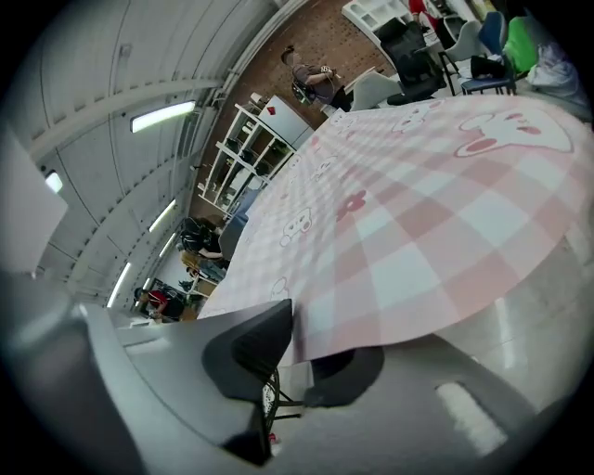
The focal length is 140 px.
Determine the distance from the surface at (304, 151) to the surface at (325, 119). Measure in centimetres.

272.8

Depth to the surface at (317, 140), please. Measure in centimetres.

52.3

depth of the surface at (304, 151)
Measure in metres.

0.571

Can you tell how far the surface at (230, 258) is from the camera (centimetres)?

147.1

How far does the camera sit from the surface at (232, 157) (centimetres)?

287.8

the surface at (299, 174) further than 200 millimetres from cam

Yes.

